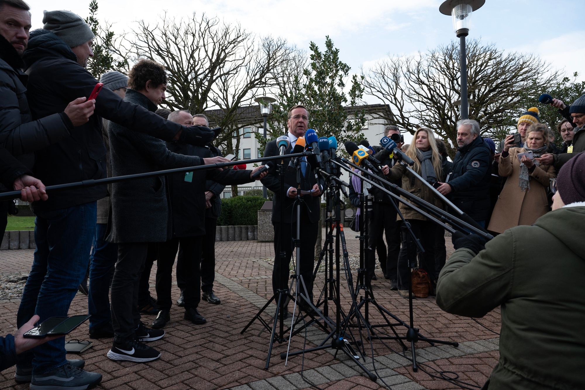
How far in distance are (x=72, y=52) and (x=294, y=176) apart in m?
2.46

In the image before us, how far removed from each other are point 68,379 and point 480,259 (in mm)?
2548

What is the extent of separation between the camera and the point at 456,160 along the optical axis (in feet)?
17.2

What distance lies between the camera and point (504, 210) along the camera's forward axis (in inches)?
194

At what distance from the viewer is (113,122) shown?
289 cm

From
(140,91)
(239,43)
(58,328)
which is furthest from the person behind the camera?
(239,43)

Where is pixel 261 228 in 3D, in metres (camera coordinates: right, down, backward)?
(-1.01, 1.09, -12.66)

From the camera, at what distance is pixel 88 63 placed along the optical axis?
755 cm

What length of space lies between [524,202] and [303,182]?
2755mm

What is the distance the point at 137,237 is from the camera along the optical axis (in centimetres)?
309

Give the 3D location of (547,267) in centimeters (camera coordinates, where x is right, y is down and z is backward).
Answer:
(92, 26, -142)

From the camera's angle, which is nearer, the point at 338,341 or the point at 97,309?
the point at 338,341

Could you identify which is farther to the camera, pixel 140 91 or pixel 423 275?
pixel 423 275

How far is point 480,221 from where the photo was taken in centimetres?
503

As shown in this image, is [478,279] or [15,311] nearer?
[478,279]

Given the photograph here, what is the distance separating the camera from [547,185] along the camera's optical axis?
4.73m

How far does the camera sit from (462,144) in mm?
5191

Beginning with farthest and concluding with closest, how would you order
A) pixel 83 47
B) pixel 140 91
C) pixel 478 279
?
pixel 140 91 → pixel 83 47 → pixel 478 279

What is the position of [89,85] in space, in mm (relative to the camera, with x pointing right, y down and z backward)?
(-1326, -715, -2561)

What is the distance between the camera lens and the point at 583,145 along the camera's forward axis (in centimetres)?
395

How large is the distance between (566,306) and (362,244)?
6.78 ft

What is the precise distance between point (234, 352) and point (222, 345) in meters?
0.22

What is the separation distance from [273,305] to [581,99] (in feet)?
13.6
